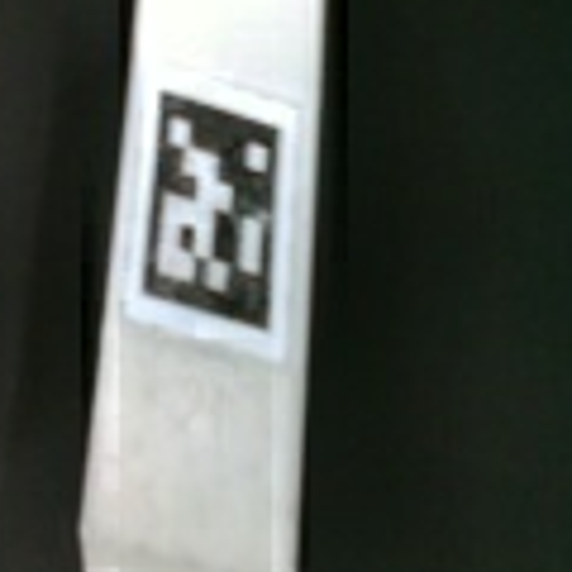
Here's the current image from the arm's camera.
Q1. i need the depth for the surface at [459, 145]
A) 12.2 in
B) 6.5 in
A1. B

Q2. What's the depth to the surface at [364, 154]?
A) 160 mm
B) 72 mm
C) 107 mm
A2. A

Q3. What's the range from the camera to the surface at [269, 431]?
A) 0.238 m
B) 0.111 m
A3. B

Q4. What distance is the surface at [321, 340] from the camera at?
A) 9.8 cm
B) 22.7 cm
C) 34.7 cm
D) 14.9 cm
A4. D

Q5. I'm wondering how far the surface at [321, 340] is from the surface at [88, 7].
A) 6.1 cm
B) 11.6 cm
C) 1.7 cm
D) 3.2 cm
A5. A

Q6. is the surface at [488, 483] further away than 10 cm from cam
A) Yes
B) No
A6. A

